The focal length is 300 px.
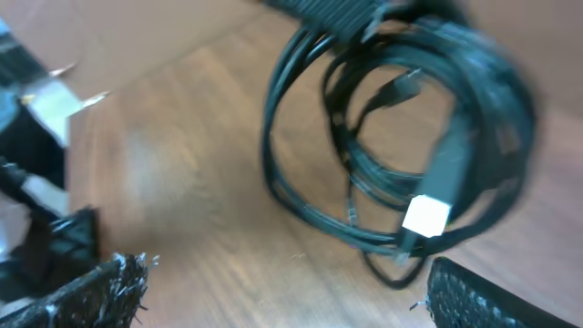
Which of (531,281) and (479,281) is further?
(531,281)

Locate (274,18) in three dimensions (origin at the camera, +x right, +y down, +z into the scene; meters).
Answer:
(-0.042, -0.427, 0.872)

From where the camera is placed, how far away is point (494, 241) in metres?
0.361

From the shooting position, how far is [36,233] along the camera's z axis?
34.8 cm

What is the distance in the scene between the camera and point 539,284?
0.324 metres

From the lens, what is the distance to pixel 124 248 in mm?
488

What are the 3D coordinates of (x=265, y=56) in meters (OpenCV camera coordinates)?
(-0.059, -0.272, 0.753)

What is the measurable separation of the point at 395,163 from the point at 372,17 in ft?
1.272

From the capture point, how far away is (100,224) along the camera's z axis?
532 millimetres

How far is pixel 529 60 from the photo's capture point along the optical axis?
46.8 cm

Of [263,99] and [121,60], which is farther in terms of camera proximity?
[121,60]

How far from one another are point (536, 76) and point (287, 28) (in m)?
0.581

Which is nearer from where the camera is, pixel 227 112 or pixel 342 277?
pixel 342 277

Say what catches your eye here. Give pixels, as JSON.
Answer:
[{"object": "cables", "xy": [392, 137]}]

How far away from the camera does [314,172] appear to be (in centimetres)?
49.0

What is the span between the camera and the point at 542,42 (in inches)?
19.03

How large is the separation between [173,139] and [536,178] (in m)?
0.633

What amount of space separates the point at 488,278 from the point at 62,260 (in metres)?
0.543
